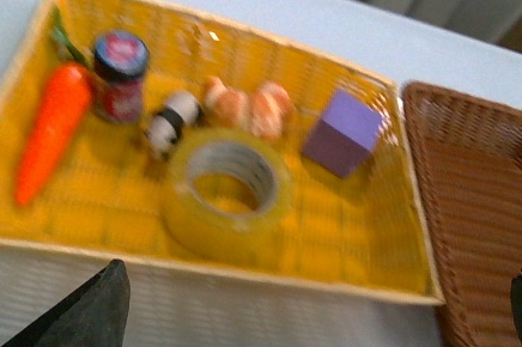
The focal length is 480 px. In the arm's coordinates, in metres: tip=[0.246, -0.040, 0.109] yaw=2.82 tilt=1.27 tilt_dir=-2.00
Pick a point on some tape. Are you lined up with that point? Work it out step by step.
Tape: at (226, 193)
Going straight down, the gripper lands: below the image
Error right in the image ≈ 0.045 m
Error up in the image ≈ 0.244 m
Image right, in the arm's axes = (cos(yaw), sin(yaw)) = (cos(2.82), sin(2.82)) = (-0.949, 0.316)
Image up, in the arm's axes = (-sin(yaw), cos(yaw)) = (-0.316, -0.949)
Move = error right * image right + error up * image up = 0.045 * (-0.949, 0.316) + 0.244 * (-0.316, -0.949) = (-0.120, -0.217) m
Target = tip + move = (0.246, -0.040) + (-0.120, -0.217) = (0.126, -0.257) m
Length of the move = sqrt((-0.120)^2 + (-0.217)^2) = 0.248 m
Lined up (within 0.02 m)? 0.248 >= 0.02, so no
